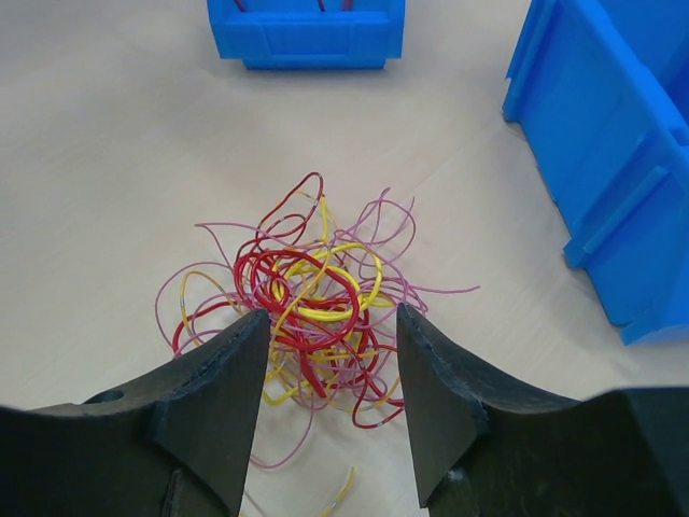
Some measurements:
> depth of the blue bin @ (x=599, y=74)
In mm, please.
roughly 229 mm
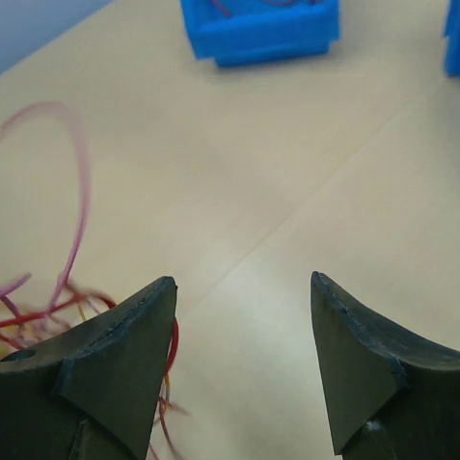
> depth of the blue bin @ (x=260, y=33)
In mm, please.
roughly 375 mm
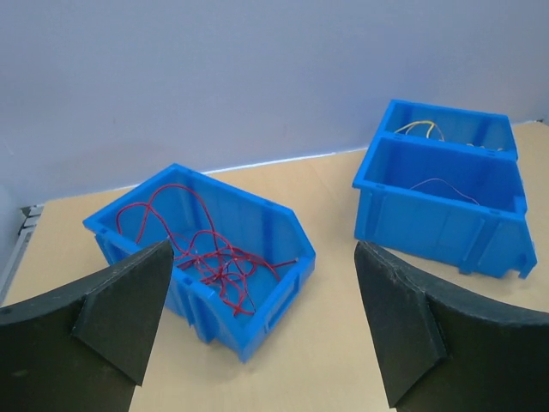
> depth of the divided blue plastic bin @ (x=441, y=201)
In mm, please.
roughly 409 mm
